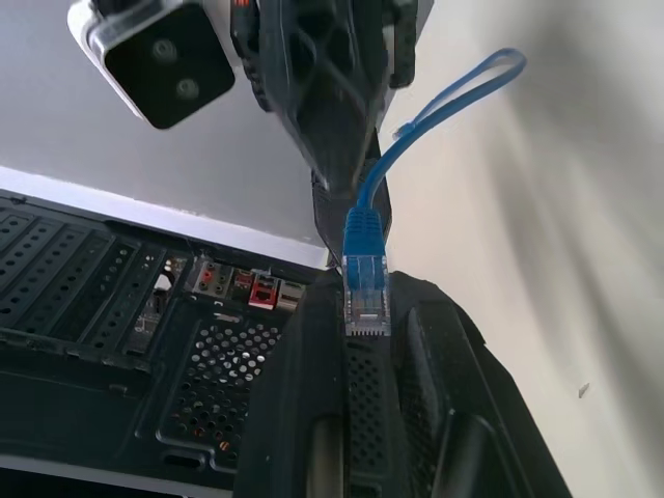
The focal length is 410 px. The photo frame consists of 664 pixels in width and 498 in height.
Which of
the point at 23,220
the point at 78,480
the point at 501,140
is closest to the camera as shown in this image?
the point at 78,480

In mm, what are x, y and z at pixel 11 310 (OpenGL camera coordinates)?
(-200, -37, -253)

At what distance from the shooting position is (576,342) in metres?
0.16

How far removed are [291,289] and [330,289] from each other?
0.844 ft

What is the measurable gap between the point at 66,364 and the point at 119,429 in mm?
54

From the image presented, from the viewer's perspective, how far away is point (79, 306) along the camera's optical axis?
270mm

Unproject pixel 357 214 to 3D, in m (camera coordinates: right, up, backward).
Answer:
(0.006, 0.009, -0.101)

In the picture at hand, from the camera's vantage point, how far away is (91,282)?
0.941 feet

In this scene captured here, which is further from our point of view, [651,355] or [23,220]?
[23,220]

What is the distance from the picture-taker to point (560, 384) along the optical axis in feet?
0.53

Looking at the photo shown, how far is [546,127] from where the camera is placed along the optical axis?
214 millimetres

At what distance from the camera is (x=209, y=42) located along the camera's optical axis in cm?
14.7

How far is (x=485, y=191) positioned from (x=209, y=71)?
0.18 m

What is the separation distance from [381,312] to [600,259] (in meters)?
0.12

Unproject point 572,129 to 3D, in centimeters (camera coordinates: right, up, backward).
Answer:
(11.5, 5.9, -19.4)

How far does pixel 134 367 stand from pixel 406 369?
0.22m

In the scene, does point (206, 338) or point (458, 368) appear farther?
point (206, 338)

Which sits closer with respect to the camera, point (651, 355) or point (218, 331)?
point (651, 355)

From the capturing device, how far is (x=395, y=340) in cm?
8.2

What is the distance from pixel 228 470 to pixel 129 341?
0.10 meters

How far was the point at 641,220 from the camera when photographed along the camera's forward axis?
5.72 inches

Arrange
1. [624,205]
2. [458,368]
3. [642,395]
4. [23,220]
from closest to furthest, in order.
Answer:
1. [458,368]
2. [642,395]
3. [624,205]
4. [23,220]

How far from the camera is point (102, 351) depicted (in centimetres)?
25.1
